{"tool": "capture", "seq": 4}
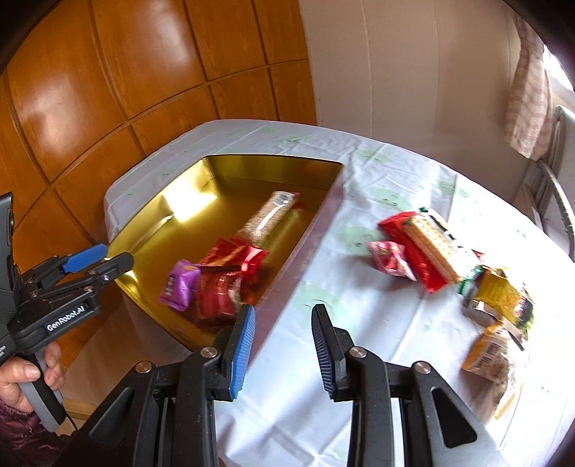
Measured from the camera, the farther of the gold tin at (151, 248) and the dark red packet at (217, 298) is the gold tin.
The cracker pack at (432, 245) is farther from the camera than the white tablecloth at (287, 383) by 1.5 in.
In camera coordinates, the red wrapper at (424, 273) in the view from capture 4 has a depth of 7.7 in.
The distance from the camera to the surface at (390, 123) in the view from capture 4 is 43.7 in.
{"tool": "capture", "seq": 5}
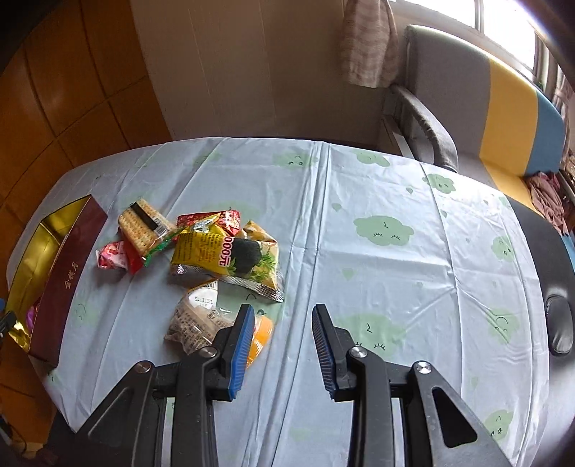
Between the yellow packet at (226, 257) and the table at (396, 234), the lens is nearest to the yellow packet.
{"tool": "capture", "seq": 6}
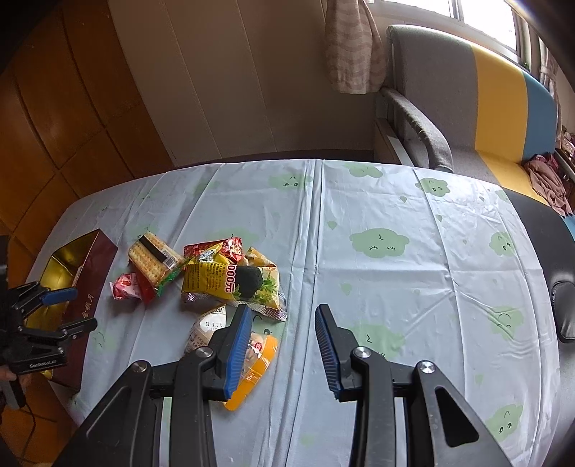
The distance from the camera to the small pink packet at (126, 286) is 9.0 in.
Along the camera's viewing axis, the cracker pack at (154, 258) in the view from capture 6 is 9.2 in out.
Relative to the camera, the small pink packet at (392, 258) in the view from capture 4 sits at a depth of 7.7 in.
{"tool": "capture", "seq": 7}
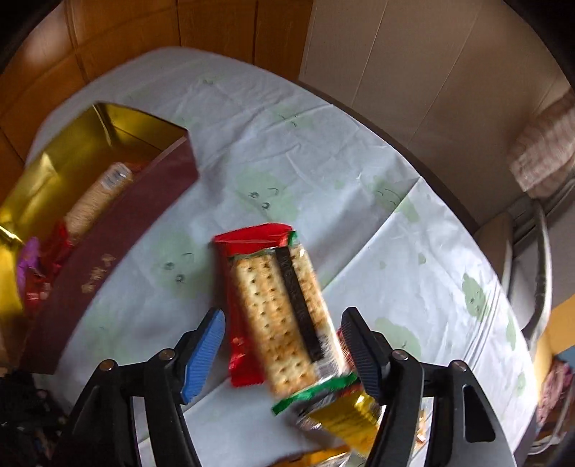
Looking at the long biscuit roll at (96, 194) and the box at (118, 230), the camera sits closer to the box.
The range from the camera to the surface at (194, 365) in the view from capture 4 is 2.5 in.
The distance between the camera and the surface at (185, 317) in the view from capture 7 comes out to 5.5 in.
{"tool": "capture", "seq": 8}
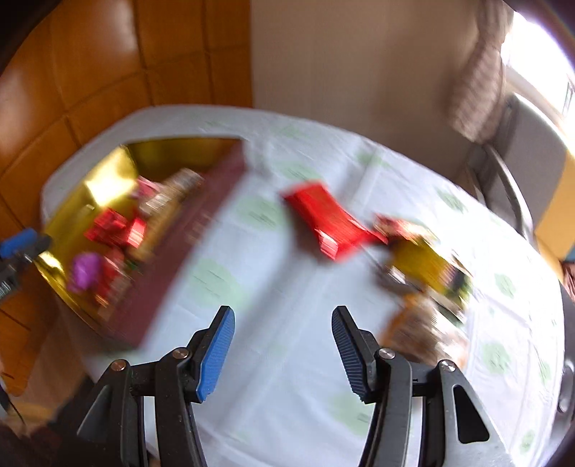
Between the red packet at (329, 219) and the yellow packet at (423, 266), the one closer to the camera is the yellow packet.
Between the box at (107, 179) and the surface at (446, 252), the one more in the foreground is the surface at (446, 252).
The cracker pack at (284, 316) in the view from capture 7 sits 4.7 in from the camera.
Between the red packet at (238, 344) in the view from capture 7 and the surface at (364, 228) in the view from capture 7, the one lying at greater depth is the surface at (364, 228) in the view from capture 7.
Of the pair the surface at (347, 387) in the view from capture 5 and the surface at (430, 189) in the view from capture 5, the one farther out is the surface at (430, 189) in the view from capture 5.
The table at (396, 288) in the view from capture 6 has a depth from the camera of 8.0 in.
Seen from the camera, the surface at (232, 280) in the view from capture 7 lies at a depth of 5.1 in.
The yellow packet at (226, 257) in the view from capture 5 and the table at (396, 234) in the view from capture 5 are 7.2 in apart.
